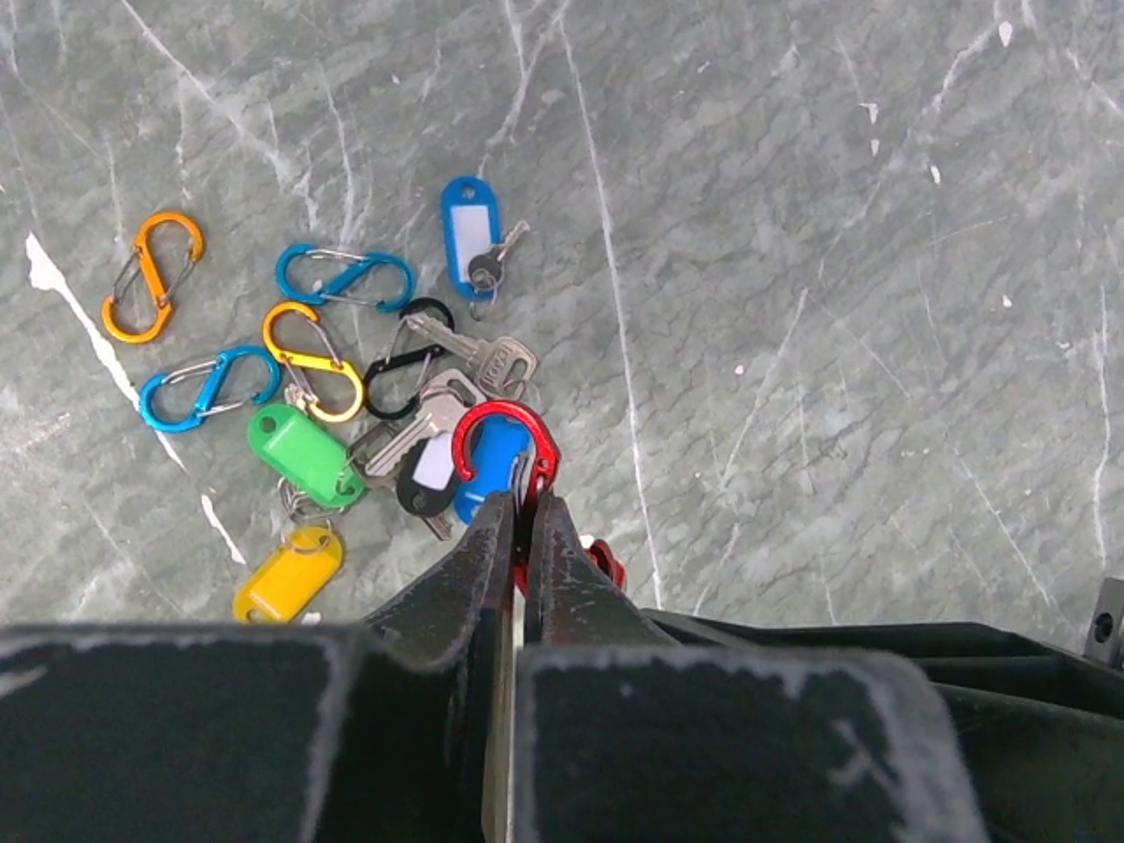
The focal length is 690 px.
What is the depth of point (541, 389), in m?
0.280
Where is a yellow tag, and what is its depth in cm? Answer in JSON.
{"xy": [290, 571], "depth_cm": 26.2}
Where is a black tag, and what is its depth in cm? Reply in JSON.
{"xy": [425, 480], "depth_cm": 26.2}
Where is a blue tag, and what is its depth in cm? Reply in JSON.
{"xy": [469, 227], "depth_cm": 27.2}
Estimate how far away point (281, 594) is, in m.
0.262
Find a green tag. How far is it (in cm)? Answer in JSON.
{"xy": [304, 457], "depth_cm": 26.1}
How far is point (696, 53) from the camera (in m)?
0.289
